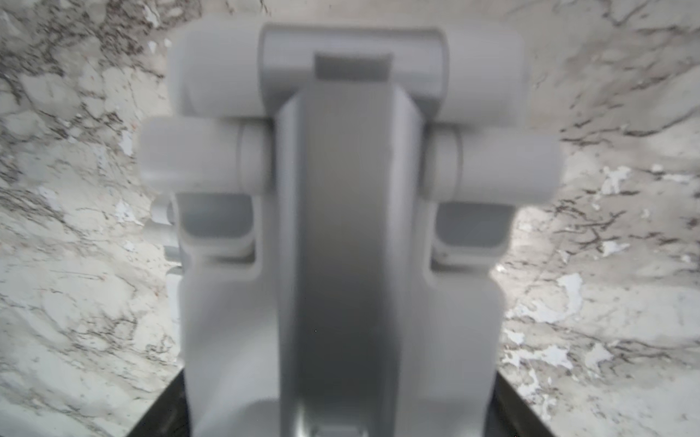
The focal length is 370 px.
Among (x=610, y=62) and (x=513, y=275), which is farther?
(x=513, y=275)

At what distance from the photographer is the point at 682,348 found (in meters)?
0.155

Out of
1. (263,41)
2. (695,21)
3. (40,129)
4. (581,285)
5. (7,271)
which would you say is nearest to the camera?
(263,41)

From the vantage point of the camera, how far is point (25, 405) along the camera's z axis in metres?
0.361

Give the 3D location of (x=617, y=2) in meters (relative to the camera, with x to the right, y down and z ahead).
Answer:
(0.080, -0.061, 0.110)

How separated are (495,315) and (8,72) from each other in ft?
0.853

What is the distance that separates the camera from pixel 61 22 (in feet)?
0.527

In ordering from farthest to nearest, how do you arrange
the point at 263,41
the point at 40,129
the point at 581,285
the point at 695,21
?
the point at 40,129 → the point at 581,285 → the point at 695,21 → the point at 263,41

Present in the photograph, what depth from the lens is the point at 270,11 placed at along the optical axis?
13.5 cm

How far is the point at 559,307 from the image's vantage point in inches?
6.33

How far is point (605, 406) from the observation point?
0.177 meters

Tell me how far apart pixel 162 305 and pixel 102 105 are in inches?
4.71

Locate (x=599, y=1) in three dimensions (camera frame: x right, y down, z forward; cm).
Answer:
(7.6, -6.2, 11.1)

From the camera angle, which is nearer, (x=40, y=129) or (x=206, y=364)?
(x=206, y=364)

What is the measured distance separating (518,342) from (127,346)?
255 mm

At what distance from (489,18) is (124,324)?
0.912 ft

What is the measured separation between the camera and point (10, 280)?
0.896 feet

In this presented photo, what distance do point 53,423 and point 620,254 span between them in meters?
0.477

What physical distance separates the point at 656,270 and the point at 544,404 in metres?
0.079

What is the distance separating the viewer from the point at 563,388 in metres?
0.179

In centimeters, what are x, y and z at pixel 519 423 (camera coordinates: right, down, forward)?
(3.3, 3.8, 7.9)

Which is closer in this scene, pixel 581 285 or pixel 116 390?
pixel 581 285

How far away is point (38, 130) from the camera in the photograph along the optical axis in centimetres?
19.6
